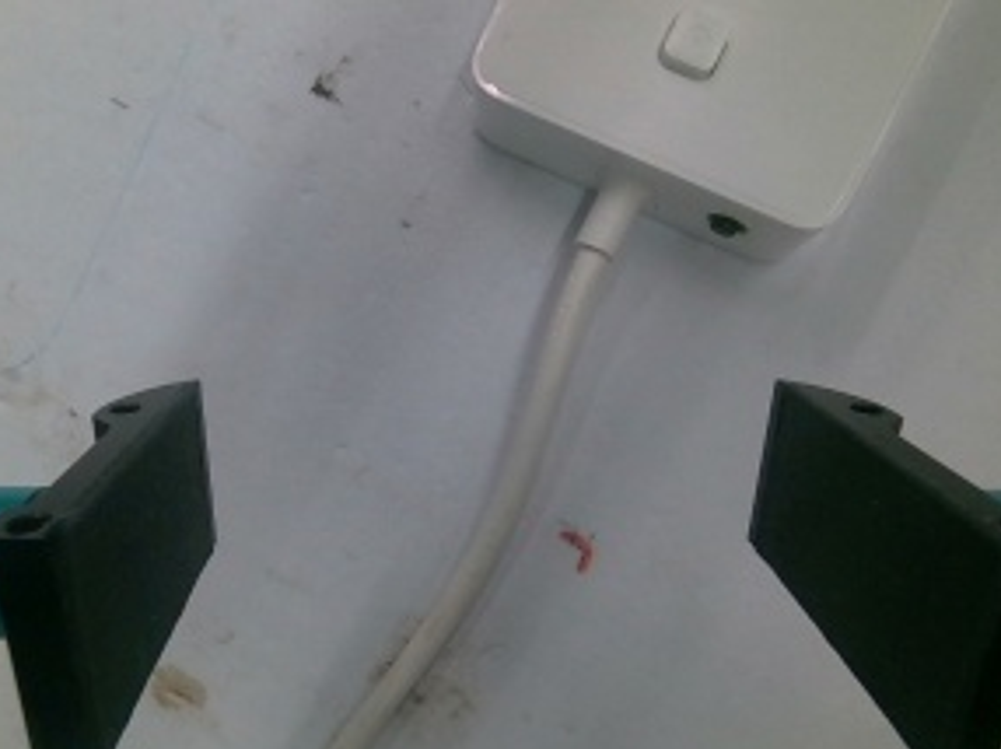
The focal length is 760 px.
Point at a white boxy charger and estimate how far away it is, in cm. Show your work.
Pixel: (729, 96)
Edge pixels: (481, 129), (887, 129)
Span in pixels = 887 - 481 = 406 px
Physical span ≈ 8.6 cm
Depth = focal length × physical span / span in pixels = 760 × 8.6 / 406 = 16.1 cm
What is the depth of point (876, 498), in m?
0.085
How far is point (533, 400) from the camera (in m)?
0.187
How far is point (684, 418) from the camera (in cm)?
18.6
